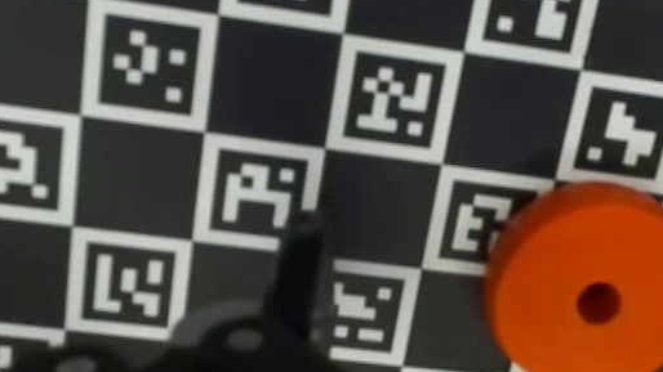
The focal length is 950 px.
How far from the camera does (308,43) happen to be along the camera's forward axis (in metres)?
0.152

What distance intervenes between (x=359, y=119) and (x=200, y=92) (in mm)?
26

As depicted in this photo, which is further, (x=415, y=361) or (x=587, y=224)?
(x=415, y=361)

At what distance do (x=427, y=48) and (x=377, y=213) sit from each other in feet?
0.100

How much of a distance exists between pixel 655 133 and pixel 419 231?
0.044m

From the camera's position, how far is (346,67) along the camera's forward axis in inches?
6.06

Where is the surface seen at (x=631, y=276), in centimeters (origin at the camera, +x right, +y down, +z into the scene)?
(5.0, 1.5, 15.7)

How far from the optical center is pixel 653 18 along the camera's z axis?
150 millimetres

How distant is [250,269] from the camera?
0.168 metres

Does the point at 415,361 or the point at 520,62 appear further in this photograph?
the point at 415,361

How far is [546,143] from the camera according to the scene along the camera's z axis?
15.9 cm

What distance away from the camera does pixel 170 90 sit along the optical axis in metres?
0.156

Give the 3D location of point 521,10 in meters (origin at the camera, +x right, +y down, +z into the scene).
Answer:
(0.031, -0.029, 0.150)

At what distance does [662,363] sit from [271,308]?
0.250 feet

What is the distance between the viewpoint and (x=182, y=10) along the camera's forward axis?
151 millimetres

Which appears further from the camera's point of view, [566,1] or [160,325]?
[160,325]

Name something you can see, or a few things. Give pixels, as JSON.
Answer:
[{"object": "orange ring", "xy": [550, 316]}]

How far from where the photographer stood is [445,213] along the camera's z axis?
164 mm
